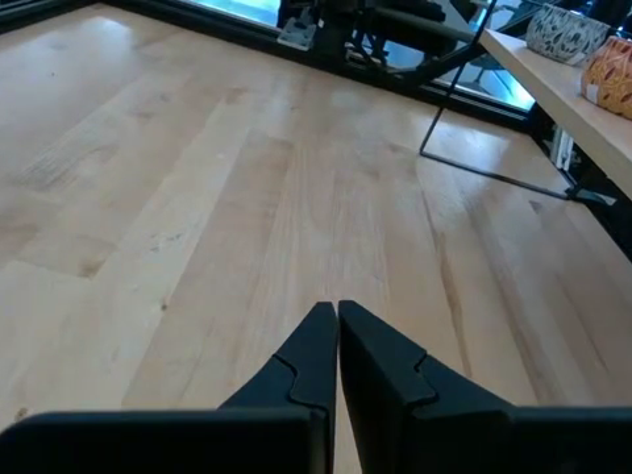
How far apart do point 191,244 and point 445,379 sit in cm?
25.2

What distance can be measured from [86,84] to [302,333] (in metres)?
0.45

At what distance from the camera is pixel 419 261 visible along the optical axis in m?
0.36

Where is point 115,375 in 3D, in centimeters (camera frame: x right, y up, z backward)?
(-10.1, -7.0, -20.6)

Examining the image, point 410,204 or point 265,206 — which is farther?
point 410,204

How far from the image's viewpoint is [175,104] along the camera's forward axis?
44.6cm

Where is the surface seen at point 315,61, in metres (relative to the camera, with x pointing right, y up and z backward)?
(-0.002, 0.279, -0.679)

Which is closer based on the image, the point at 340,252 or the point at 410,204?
the point at 340,252

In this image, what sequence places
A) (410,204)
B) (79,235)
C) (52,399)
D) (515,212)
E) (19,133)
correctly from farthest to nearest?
(515,212) > (410,204) > (19,133) > (79,235) > (52,399)

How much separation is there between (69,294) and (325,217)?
0.671 feet

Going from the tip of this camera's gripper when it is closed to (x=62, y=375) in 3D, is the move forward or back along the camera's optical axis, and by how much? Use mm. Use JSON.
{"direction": "forward", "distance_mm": 88}

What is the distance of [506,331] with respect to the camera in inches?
12.68

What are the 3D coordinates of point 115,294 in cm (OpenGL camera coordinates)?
(-11.8, -3.4, -24.3)

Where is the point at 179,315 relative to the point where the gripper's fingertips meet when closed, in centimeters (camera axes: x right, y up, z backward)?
(-8.4, -2.6, -13.6)

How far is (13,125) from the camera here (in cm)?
33.6

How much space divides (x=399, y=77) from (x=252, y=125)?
34.2cm

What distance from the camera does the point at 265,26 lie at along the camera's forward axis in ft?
2.29

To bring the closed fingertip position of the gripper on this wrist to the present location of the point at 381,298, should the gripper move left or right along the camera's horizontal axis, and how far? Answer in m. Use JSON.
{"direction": "right", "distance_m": 0.042}

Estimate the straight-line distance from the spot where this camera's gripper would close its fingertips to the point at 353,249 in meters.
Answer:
0.23

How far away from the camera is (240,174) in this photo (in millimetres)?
378

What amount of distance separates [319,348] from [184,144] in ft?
1.16

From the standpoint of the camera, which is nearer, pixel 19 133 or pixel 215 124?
pixel 19 133

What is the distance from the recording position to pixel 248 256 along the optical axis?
30.1 cm

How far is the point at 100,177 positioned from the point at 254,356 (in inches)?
7.53

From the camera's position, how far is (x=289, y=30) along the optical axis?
69.5 cm

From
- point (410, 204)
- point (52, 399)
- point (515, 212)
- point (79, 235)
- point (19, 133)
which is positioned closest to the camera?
point (52, 399)

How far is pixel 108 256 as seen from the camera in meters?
0.26
